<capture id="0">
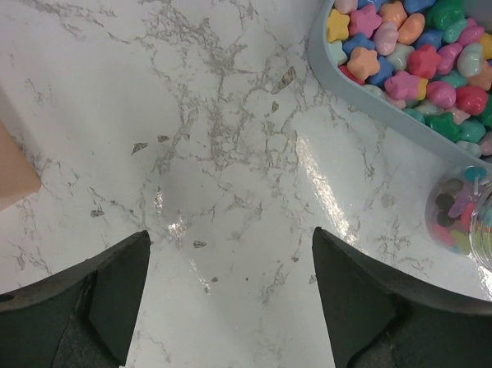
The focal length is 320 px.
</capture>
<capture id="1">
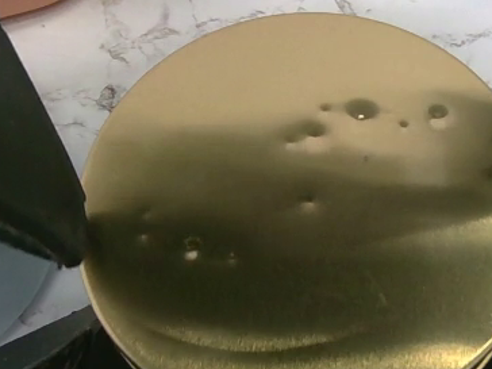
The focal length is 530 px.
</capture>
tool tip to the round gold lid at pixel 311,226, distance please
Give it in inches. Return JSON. {"answer_in": 2.5}
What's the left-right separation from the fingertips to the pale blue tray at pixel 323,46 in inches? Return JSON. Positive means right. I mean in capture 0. {"right_in": 2.5}
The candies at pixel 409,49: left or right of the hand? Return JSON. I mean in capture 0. {"answer": "right"}
